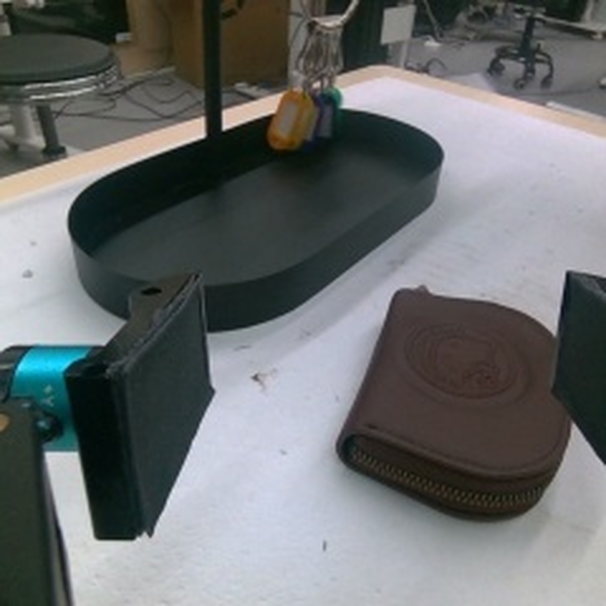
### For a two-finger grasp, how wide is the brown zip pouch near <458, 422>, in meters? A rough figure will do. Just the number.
0.08

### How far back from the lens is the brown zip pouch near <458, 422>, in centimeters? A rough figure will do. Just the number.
21

